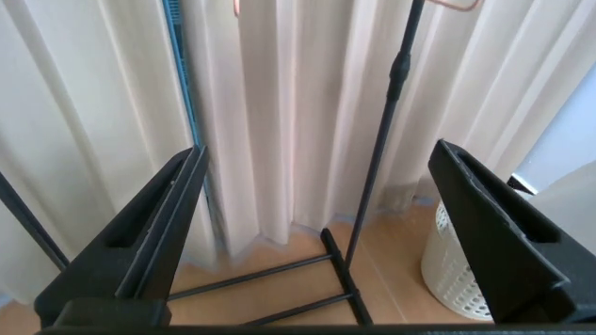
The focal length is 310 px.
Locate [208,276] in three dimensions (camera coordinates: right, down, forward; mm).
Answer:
(-322, 390, 1105)

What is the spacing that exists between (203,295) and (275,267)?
264 mm

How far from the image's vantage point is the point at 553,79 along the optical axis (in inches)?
43.89

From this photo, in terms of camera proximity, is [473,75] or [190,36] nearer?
[190,36]

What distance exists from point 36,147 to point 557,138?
1.751 metres

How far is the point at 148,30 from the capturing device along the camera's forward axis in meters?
0.579

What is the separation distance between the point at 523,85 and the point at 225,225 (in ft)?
3.694

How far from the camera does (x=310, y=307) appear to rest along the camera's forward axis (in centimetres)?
103.6

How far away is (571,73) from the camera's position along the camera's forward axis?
3.603ft

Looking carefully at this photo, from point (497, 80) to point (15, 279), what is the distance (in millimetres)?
1658

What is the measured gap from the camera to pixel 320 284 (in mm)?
1110

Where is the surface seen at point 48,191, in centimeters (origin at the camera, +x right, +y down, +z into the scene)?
(-63.0, 6.1, 76.6)

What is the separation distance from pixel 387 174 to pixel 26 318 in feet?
4.330

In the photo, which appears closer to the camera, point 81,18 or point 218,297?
point 81,18

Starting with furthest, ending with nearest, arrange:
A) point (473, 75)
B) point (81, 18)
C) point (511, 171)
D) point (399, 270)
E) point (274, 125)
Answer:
point (511, 171) → point (399, 270) → point (473, 75) → point (274, 125) → point (81, 18)

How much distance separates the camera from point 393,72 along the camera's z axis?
1.949 feet

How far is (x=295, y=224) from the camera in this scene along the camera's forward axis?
4.173 ft

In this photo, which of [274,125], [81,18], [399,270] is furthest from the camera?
[399,270]

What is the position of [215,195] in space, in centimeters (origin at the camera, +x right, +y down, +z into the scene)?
(-24.7, 8.2, 91.7)

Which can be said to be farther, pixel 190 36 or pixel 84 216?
pixel 84 216

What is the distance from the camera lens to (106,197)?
0.800m

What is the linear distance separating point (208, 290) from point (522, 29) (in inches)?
50.35

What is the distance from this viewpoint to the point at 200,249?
41.93 inches
